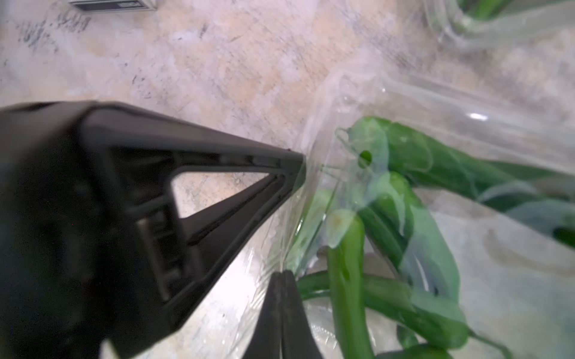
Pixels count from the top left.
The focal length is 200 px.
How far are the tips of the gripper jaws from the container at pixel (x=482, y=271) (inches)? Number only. 6.2
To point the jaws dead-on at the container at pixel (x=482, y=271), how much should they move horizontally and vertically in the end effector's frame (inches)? right: 5.8; down: 1.5
